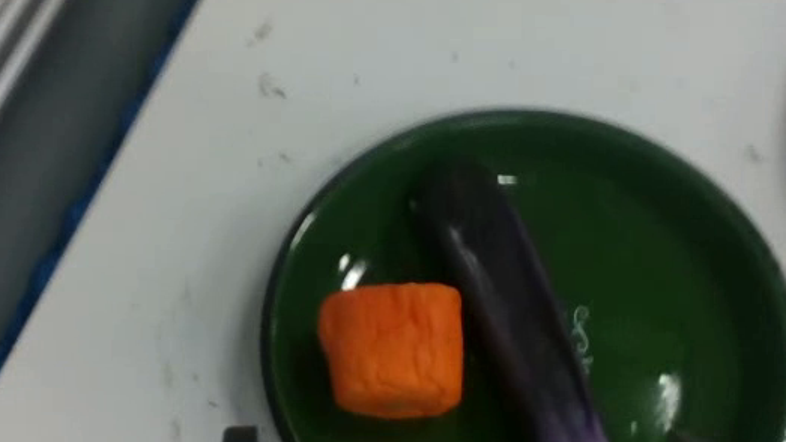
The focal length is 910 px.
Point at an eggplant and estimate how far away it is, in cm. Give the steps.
Pixel: (525, 352)
Edge pixels: (508, 394), (578, 362)
Span in the image = sqrt((578 - 508)^2 + (394 - 362)^2) = 77 px
Real span: about 3.1 cm
Depth = focal length * real span / span in the image = 910 * 3.1 / 77 = 36.6 cm
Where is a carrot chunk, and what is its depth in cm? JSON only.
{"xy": [393, 349], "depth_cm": 37.4}
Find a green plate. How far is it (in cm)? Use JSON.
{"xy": [675, 233], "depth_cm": 41.6}
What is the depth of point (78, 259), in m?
0.441
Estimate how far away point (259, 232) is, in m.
0.442
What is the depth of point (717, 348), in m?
0.397
